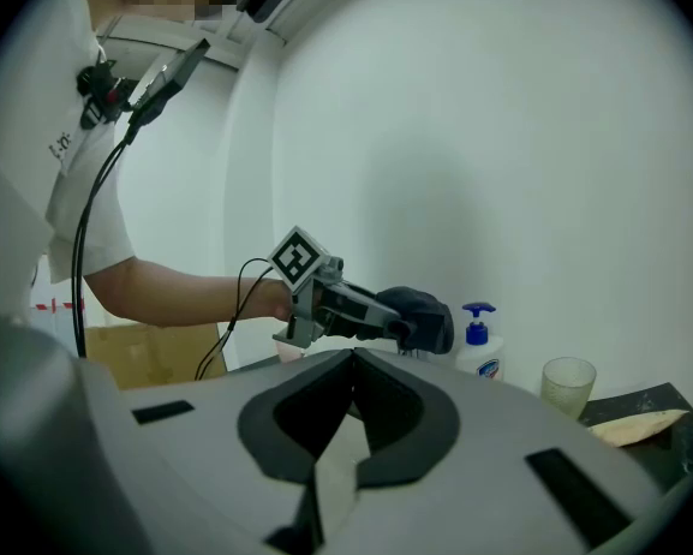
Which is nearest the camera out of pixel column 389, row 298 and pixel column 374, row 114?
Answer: Pixel column 389, row 298.
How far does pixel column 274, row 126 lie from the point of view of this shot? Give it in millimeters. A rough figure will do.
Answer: Approx. 692 mm.
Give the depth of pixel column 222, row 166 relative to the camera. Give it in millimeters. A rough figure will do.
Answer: Approx. 589 mm.
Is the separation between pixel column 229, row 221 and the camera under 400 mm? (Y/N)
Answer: N.
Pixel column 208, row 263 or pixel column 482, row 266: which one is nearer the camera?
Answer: Pixel column 482, row 266.
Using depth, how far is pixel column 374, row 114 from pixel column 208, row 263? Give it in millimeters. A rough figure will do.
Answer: Approx. 879 mm.
